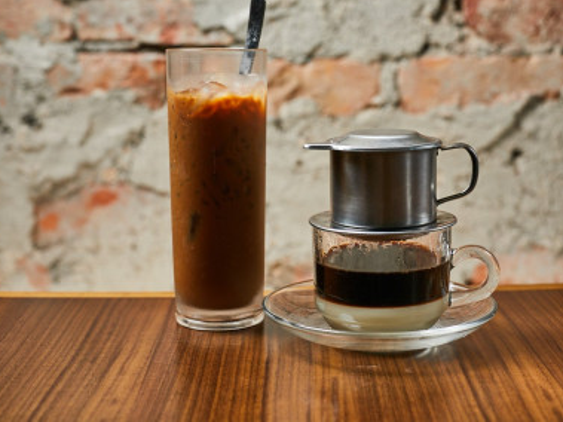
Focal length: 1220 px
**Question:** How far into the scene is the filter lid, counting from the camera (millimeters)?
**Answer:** Estimated at 757 mm.

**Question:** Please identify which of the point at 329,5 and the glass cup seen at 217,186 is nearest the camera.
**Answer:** That would be the glass cup seen at 217,186.

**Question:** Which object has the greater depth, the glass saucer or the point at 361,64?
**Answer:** The point at 361,64 is further.

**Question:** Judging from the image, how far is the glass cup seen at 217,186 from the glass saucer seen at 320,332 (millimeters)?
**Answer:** Roughly 126 mm in a straight line.

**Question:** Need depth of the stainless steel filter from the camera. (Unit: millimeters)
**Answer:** That's 759 mm.

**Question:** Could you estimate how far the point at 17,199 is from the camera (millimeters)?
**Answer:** Close to 1166 mm.

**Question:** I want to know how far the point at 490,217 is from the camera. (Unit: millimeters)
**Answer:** Close to 1164 mm.

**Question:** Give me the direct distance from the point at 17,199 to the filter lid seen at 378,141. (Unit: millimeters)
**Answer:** Roughly 520 mm.

